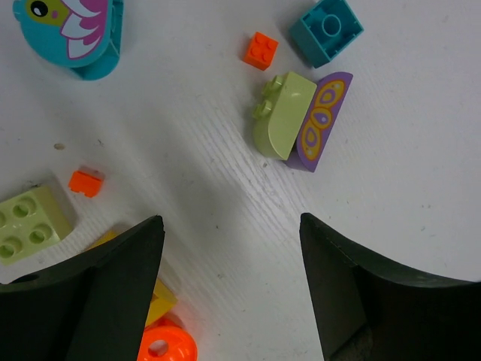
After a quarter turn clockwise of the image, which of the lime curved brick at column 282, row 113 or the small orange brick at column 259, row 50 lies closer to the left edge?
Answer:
the lime curved brick
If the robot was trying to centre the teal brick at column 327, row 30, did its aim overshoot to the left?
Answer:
yes
